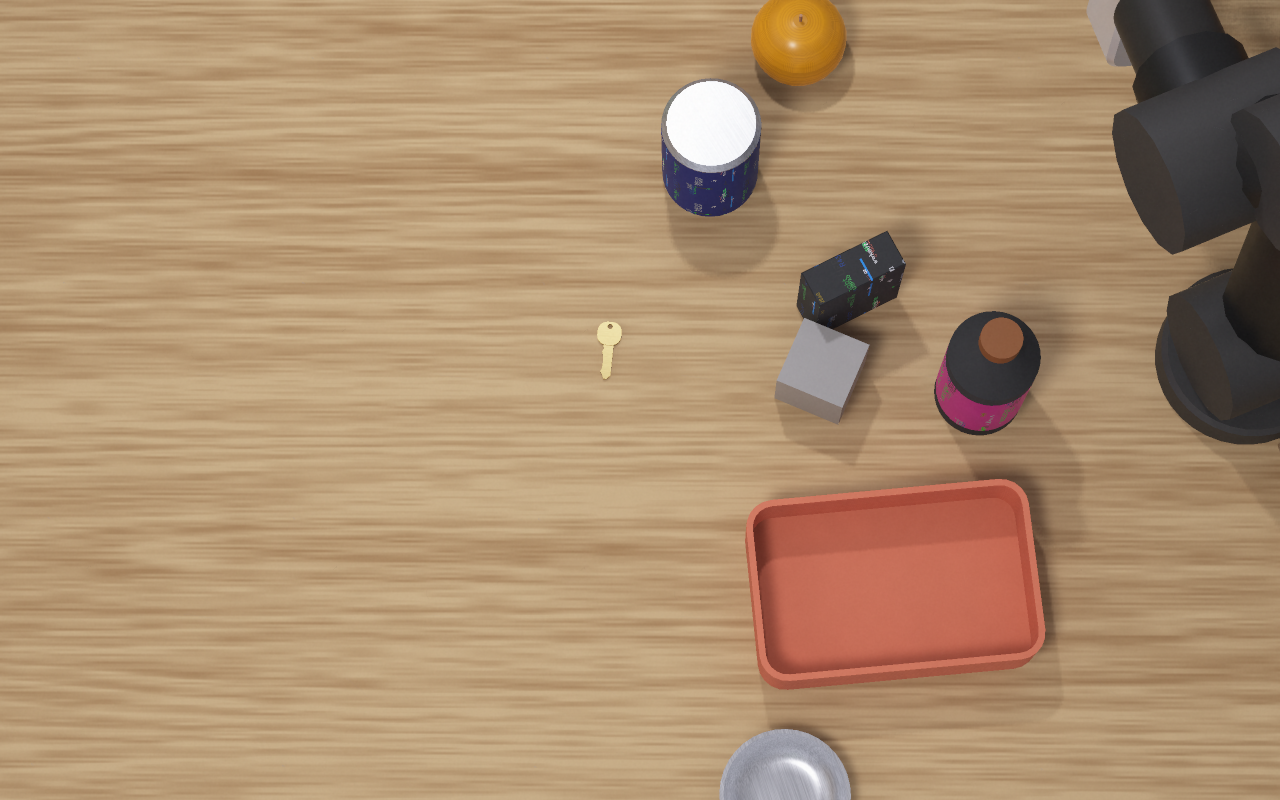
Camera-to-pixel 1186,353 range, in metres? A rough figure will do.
1.9 meters.
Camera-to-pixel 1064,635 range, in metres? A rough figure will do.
1.9 meters.
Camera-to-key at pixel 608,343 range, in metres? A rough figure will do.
2.0 meters.
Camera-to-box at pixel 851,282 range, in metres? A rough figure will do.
1.9 meters.
